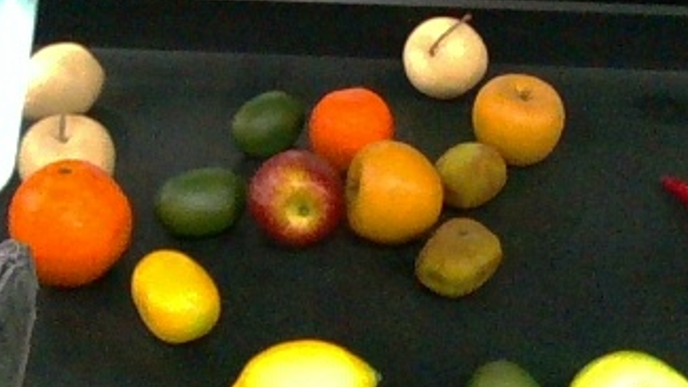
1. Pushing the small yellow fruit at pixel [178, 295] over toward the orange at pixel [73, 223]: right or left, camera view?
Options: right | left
left
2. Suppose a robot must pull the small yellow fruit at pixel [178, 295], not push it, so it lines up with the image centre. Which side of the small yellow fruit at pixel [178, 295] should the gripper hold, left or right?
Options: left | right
right
